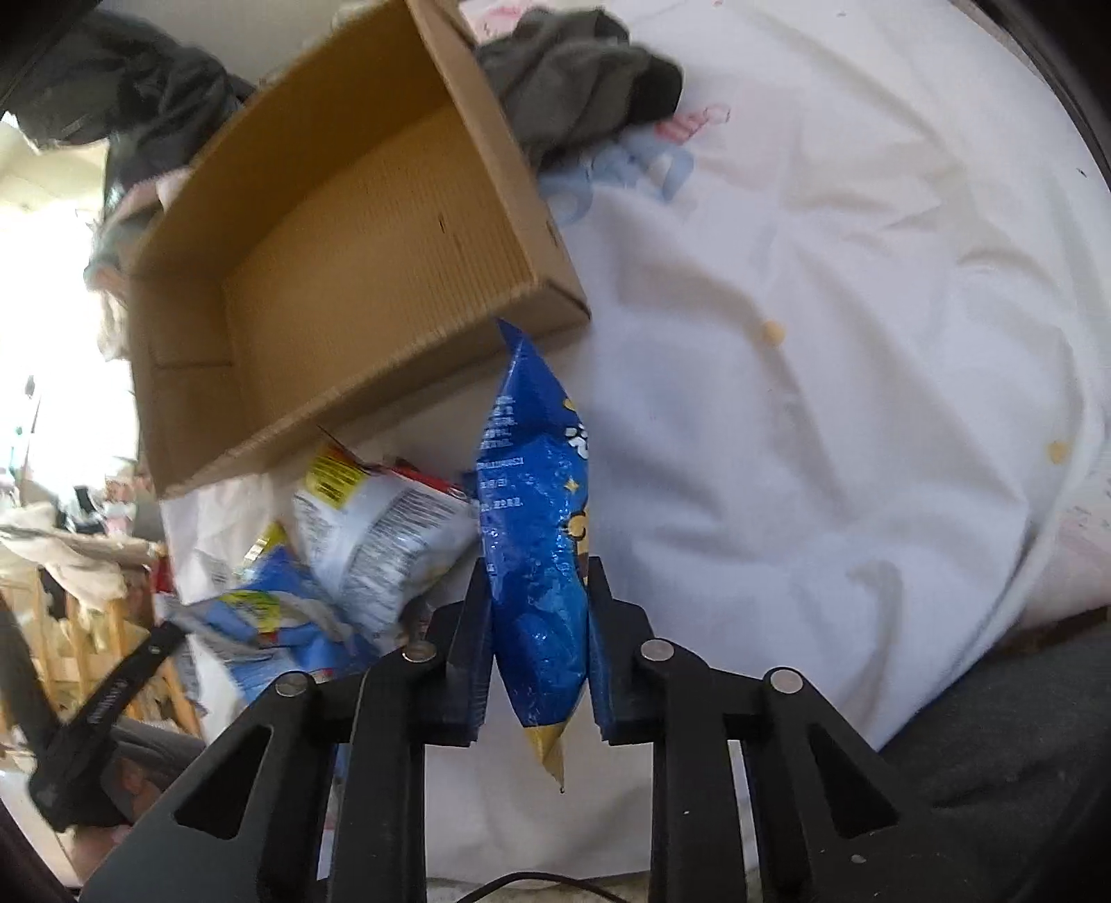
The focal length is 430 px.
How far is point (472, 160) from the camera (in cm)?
20.4
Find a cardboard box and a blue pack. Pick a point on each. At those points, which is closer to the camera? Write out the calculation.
Cardboard box: pixel (337, 258), depth ≈ 23.9 cm
Blue pack: pixel (530, 468), depth ≈ 10.3 cm
Compare the depths: 10.3 < 23.9
Closer: blue pack
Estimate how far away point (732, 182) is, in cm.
17.7
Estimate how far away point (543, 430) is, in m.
0.105
